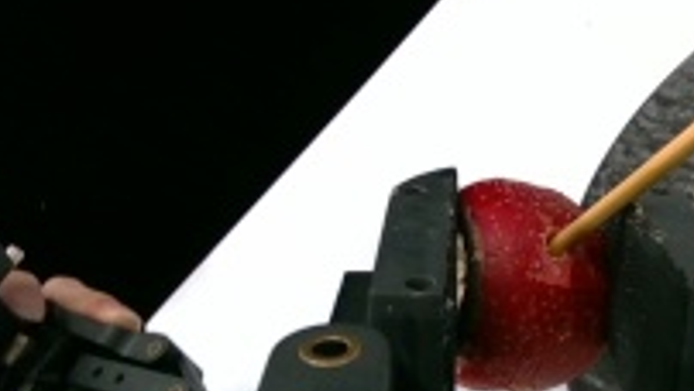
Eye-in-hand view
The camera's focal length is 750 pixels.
In this image, the depth of pixel (242, 241) is roughly 54.9 cm.
Pixel (73, 354) has a depth from the camera of 25.4 cm.
From the look of it, pixel (647, 306) is 8.2 cm from the camera.
The z-distance from the camera to pixel (692, 368) is 7.1 cm.
Of pixel (255, 300) and pixel (530, 252), the camera is closer to pixel (530, 252).
